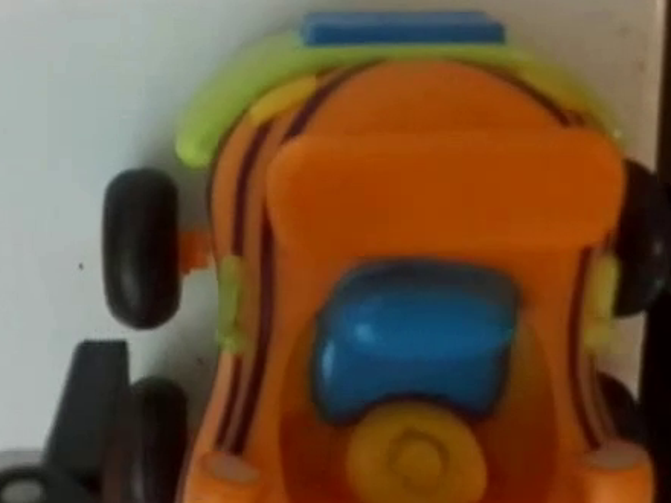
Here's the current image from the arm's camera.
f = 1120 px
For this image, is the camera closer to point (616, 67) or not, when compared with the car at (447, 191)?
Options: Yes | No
No
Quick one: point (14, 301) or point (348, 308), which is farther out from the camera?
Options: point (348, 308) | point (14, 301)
point (14, 301)
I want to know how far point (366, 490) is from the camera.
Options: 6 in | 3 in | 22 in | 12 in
6 in
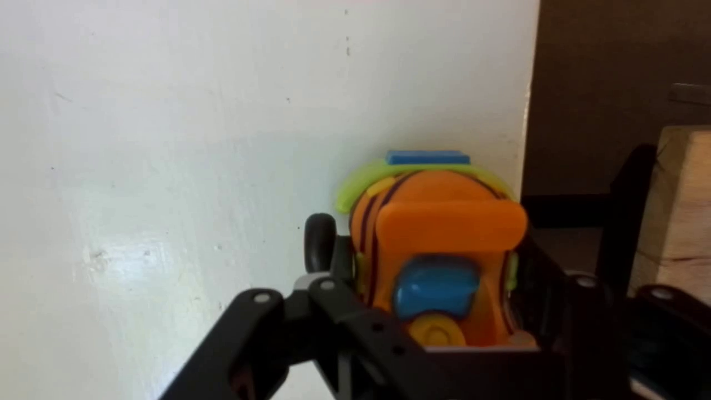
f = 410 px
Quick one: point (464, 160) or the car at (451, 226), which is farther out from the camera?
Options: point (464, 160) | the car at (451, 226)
point (464, 160)
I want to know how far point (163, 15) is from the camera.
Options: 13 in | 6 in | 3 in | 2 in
6 in
